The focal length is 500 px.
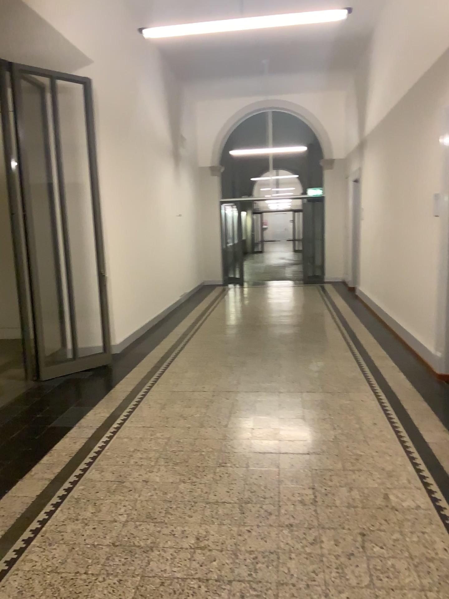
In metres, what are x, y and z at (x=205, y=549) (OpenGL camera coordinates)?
(-0.08, -1.21, -2.34)

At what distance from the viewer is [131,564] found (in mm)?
2271

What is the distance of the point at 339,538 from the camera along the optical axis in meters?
2.38

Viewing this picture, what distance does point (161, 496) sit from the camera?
281 centimetres

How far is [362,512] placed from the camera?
8.50 ft

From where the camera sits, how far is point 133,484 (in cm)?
295

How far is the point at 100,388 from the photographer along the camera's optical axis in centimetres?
471

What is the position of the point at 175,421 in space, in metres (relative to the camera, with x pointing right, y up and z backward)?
(-0.38, -1.00, -3.87)

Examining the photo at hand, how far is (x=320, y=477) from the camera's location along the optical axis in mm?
2953

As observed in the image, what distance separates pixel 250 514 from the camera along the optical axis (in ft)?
8.52

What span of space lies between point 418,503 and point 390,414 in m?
1.22

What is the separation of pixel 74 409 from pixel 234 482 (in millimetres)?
1823

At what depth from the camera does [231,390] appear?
452cm

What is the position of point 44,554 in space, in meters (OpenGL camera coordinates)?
(-0.85, -1.24, -2.36)

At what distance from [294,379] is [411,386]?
105 cm

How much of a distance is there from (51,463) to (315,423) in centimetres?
189
